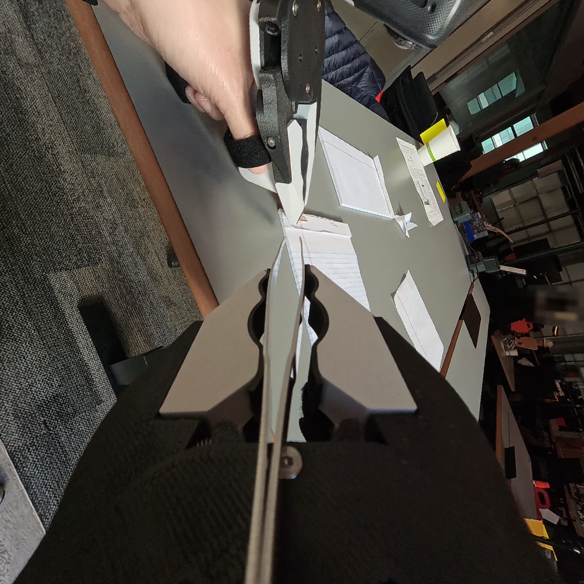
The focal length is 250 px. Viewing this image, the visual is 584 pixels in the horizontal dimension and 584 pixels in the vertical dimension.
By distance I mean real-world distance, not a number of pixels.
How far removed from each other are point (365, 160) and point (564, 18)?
568.9 centimetres

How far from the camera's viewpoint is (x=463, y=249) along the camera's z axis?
1.002m

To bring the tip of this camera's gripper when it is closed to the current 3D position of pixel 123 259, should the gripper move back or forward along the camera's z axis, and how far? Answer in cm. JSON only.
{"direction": "forward", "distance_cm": 91.4}

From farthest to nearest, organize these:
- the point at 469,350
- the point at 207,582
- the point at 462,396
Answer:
the point at 469,350 → the point at 462,396 → the point at 207,582

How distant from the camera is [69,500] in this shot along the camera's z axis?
0.048 meters

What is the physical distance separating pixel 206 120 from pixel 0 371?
1049mm

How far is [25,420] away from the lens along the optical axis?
2.489 ft

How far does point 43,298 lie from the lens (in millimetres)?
857

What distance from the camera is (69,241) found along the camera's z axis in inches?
37.47

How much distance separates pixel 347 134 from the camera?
450 millimetres

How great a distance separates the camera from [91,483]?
5.1 centimetres

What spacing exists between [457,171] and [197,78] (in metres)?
3.730

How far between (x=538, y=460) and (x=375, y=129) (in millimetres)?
5471

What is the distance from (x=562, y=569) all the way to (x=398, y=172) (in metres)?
1.899

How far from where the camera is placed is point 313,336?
0.240 m

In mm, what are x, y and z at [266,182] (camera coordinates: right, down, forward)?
(-23, -97, 217)

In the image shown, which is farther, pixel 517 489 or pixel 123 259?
pixel 517 489

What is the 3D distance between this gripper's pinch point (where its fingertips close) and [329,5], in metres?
0.969

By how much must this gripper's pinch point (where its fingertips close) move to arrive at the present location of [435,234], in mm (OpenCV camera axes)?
(429, -160, 578)

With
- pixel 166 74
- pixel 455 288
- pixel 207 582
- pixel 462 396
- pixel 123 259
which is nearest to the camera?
pixel 207 582

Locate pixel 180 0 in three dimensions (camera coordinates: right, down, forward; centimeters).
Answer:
(-5.9, -15.5, 13.0)

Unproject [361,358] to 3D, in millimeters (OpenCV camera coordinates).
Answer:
(22, 21, 78)

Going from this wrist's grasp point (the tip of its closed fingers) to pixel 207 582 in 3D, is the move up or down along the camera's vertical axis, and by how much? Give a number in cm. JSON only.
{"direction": "down", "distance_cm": 5.7}

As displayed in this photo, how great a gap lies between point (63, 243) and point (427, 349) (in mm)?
1260

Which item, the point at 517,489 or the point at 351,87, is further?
the point at 517,489

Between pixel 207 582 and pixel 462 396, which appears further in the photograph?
pixel 462 396

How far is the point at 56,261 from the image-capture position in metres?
0.910
